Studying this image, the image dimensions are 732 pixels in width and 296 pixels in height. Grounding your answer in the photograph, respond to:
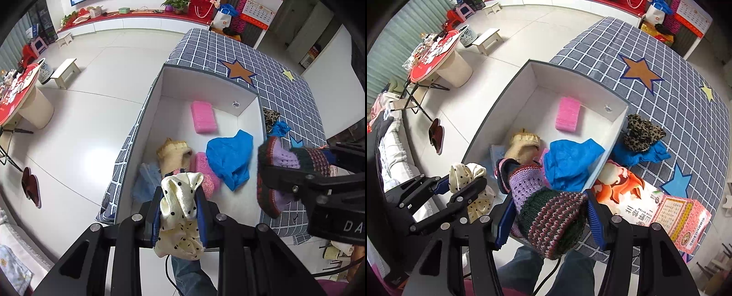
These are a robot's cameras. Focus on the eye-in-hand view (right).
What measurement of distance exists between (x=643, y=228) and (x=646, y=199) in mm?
173

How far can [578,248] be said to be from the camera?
0.833ft

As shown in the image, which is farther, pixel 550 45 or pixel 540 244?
pixel 550 45

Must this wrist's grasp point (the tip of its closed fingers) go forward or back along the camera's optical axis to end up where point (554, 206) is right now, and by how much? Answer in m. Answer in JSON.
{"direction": "back", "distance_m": 0.039}

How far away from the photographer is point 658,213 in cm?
18.7

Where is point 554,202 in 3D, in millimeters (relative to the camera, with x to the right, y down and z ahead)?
(3, 32, 92)

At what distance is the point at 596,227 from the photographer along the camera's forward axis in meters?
0.077

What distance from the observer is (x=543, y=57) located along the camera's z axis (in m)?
0.967

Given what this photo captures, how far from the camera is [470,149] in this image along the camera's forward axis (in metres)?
0.214

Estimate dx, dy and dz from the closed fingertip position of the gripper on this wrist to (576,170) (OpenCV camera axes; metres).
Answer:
(0.039, -0.013, 0.086)

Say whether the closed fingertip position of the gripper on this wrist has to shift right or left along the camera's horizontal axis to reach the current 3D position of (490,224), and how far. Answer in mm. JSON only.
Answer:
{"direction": "left", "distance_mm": 38}

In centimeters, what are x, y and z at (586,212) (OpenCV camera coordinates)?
(2.6, 4.2, 9.5)

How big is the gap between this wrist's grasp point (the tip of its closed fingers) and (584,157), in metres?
0.110

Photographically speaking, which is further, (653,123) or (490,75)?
(490,75)

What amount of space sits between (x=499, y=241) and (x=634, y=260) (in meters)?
0.356

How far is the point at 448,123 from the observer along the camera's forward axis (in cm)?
101.5

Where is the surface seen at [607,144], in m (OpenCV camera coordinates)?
(0.095, -0.018, 0.222)

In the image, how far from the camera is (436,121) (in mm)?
1022

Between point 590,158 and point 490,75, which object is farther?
point 490,75

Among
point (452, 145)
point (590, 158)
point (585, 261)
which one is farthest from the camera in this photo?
point (452, 145)

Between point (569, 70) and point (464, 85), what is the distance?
1324mm

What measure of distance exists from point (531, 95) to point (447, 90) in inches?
55.16

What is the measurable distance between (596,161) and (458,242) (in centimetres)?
21.1

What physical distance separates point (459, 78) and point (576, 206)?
1.455m

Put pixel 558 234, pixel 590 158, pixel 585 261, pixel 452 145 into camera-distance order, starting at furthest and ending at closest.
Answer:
pixel 452 145 → pixel 585 261 → pixel 590 158 → pixel 558 234

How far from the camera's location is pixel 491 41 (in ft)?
3.426

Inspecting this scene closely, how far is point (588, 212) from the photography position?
0.096m
